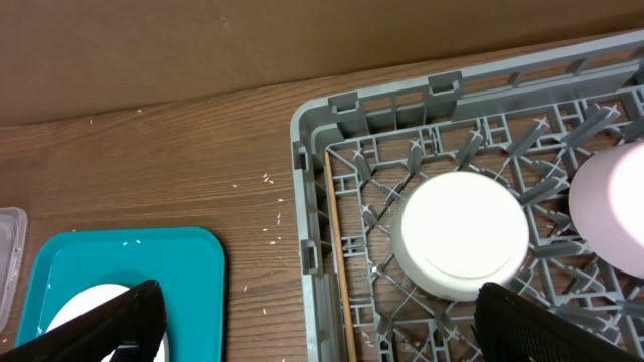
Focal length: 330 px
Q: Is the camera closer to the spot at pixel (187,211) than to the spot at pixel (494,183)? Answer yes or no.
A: No.
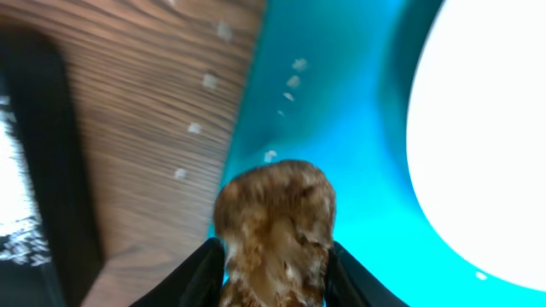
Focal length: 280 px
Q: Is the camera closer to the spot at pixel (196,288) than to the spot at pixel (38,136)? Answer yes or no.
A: Yes.
